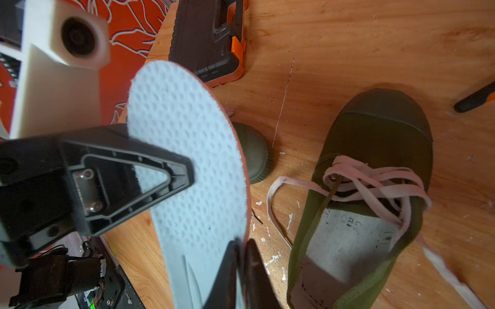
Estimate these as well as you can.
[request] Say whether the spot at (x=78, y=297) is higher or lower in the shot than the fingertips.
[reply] Lower.
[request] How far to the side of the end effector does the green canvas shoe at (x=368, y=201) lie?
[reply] Right by 98 millimeters.
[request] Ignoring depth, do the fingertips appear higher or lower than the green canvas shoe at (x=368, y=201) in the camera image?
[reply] Lower.
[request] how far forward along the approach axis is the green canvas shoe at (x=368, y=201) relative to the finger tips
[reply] 43 millimeters.
